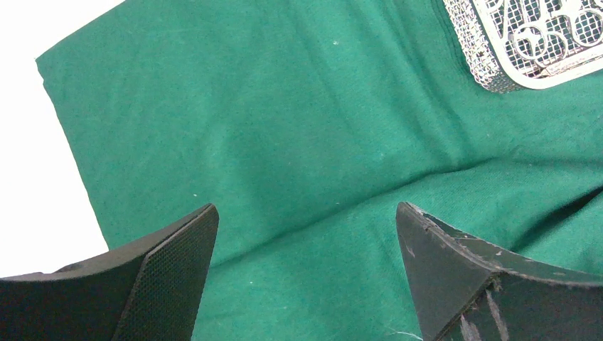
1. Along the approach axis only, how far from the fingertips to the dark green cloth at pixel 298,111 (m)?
0.16
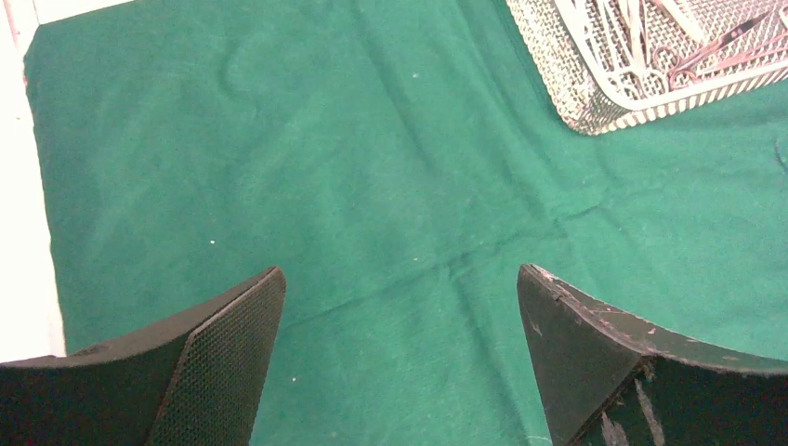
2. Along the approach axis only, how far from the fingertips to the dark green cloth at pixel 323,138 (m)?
0.18
